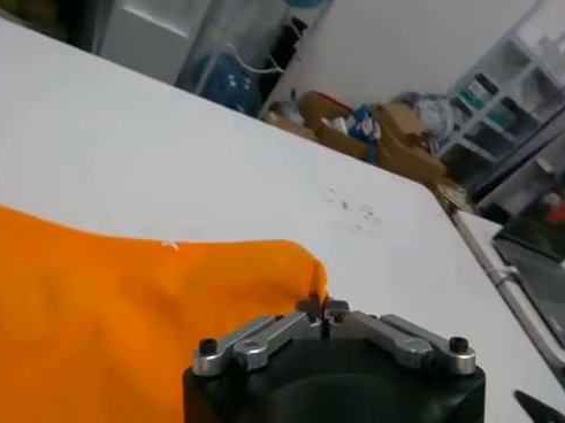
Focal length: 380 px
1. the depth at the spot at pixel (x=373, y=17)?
Around 79.2 in
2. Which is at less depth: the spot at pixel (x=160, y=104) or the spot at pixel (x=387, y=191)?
The spot at pixel (x=160, y=104)
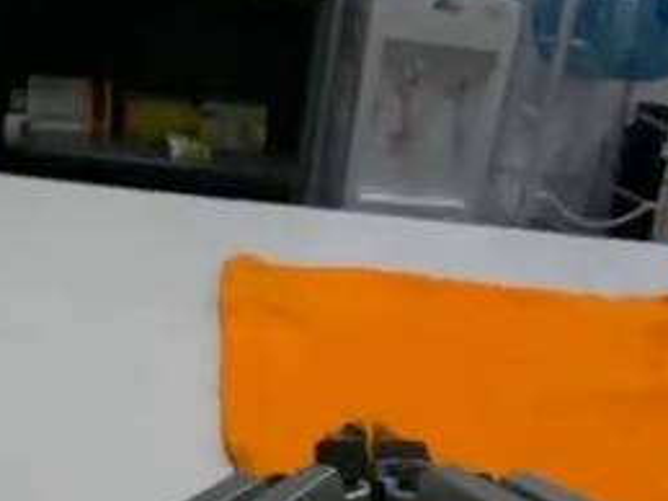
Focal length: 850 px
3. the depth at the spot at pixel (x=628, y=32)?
Around 63.3 in
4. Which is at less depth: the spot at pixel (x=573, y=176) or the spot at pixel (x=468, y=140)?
The spot at pixel (x=468, y=140)
